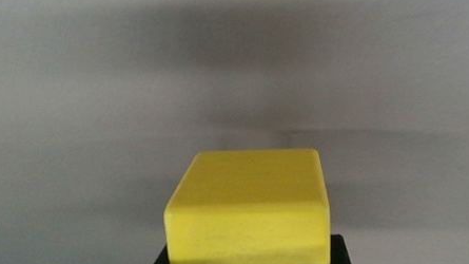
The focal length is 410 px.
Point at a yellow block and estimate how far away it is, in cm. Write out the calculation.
Position in the image: (246, 215)
Opposite edges: (168, 249), (329, 244)
Size in pixels = sqrt((329 - 168)^2 + (249 - 244)^2) = 161 px
Actual size: about 4.9 cm
Distance from the camera = focal length * actual size / size in pixels = 410 * 4.9 / 161 = 12.5 cm
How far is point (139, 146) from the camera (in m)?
0.199
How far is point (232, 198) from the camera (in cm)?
13.0
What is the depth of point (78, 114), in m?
0.196
